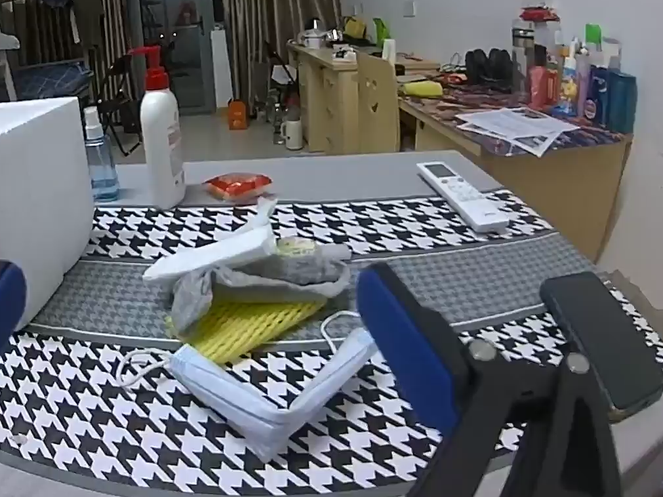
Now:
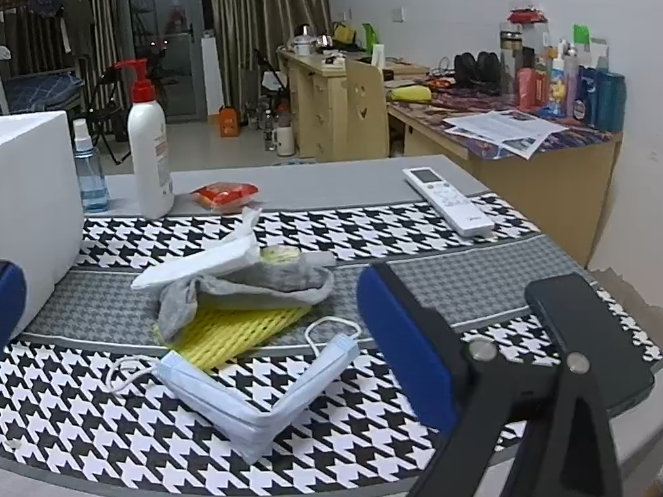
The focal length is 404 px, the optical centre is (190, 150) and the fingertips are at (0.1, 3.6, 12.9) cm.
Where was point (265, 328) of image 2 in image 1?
[280, 322]
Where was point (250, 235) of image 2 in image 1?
[266, 226]
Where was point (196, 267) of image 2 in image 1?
[210, 258]
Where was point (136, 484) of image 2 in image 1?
[147, 483]
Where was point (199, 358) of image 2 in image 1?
[214, 351]
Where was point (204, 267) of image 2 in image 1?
[219, 258]
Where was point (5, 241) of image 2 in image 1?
[14, 230]
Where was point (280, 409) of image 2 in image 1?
[298, 406]
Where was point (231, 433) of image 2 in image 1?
[246, 430]
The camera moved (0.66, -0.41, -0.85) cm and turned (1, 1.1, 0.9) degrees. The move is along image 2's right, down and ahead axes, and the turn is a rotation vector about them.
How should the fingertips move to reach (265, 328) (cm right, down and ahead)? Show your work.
In image 1: (280, 322)
Lens distortion: too large to triangulate
Depth ≈ 28.0 cm
Right of the camera ≈ 5.7 cm
Down from the camera ≈ 13.5 cm
From the fingertips = (right, down, depth) - fingertips = (5.7, 13.5, 28.0) - (0.1, 3.6, 12.9) = (5.6, 9.9, 15.1) cm
Between the fingers? no
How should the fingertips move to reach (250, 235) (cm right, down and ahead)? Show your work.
In image 1: (266, 226)
Lens distortion: too large to triangulate
Depth ≈ 29.9 cm
Right of the camera ≈ 4.6 cm
Down from the camera ≈ 6.5 cm
From the fingertips = (right, down, depth) - fingertips = (4.6, 6.5, 29.9) - (0.1, 3.6, 12.9) = (4.5, 2.9, 17.0) cm
Between the fingers? no
